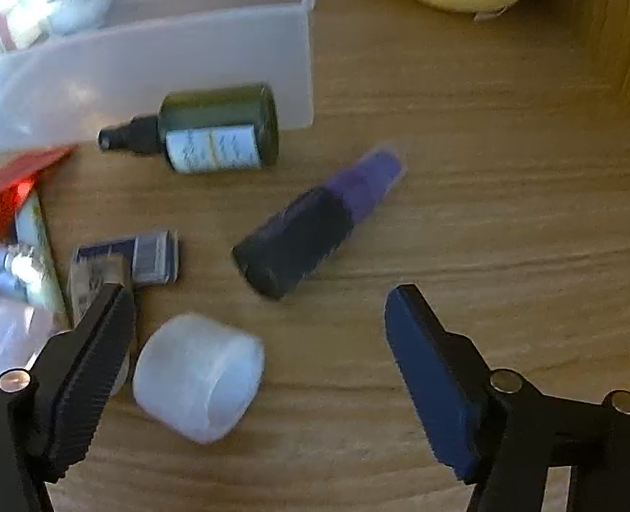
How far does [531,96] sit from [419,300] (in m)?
0.202

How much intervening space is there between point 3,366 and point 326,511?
126 millimetres

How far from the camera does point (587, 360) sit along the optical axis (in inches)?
5.64

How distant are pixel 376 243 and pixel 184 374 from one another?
0.099 metres

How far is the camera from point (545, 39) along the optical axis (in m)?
0.280

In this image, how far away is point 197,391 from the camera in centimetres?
11.8

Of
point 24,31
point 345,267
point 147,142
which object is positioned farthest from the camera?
point 24,31

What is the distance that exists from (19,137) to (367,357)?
25.4 centimetres

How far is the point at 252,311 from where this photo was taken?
17.1 cm

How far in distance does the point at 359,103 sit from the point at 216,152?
9.8 cm

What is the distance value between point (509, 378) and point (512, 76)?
0.239 metres

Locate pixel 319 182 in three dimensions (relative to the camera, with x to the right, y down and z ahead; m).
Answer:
(0.002, -0.035, 0.211)

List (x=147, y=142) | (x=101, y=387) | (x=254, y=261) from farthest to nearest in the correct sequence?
(x=147, y=142), (x=254, y=261), (x=101, y=387)

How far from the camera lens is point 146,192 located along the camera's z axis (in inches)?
8.49

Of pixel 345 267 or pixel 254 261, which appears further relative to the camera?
pixel 345 267

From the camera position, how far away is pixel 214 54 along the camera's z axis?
7.70 inches

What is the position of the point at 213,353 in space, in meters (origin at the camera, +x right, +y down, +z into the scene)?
(-0.028, 0.029, 0.123)

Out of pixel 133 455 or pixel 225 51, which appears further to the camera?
pixel 225 51

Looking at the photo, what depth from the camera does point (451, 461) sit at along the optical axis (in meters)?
0.075

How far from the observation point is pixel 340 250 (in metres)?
0.186

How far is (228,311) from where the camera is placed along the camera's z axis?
0.172 metres

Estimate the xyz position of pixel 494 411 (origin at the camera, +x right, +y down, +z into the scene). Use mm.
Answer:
(34, 30, 76)

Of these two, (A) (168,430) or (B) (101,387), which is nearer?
(B) (101,387)
